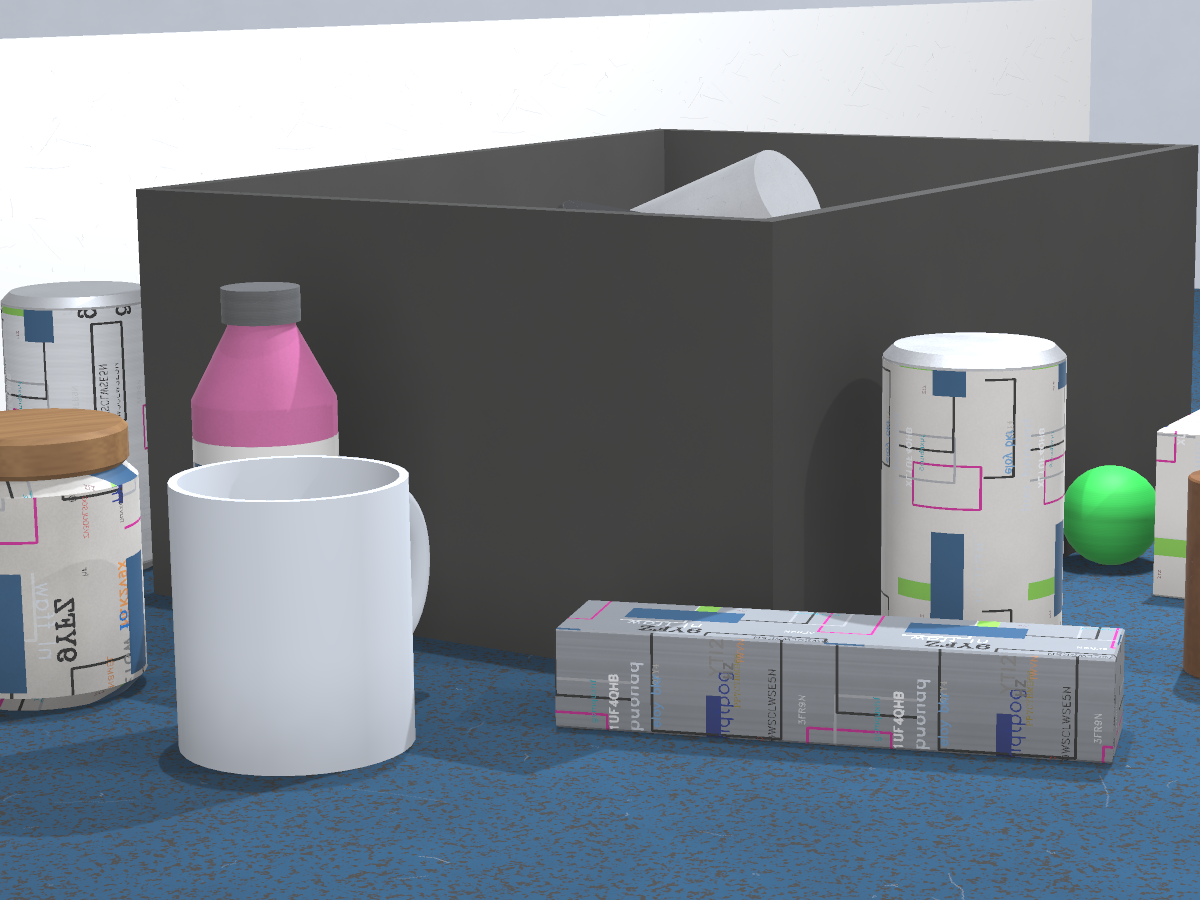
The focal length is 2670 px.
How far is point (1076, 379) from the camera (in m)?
1.161
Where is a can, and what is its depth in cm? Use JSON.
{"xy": [973, 478], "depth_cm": 94.1}
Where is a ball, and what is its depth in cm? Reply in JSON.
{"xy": [1110, 515], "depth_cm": 113.0}
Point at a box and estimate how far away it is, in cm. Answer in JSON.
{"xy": [843, 679], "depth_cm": 89.1}
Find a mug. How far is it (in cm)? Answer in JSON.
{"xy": [295, 612], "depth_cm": 86.2}
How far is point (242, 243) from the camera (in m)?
1.065
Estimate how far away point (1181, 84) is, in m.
3.998
